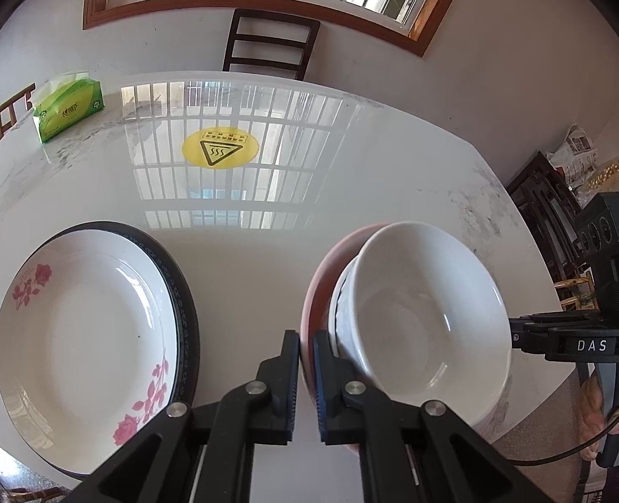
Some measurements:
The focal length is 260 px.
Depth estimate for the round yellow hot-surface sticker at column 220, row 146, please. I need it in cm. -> 29.4 cm
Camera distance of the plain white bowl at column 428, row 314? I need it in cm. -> 15.7 cm
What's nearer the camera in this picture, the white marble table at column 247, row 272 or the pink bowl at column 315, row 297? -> The pink bowl
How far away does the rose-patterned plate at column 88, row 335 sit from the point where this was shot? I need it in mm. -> 127 mm
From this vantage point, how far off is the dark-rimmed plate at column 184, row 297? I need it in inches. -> 5.9 in
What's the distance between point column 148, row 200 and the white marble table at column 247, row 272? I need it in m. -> 0.132 m
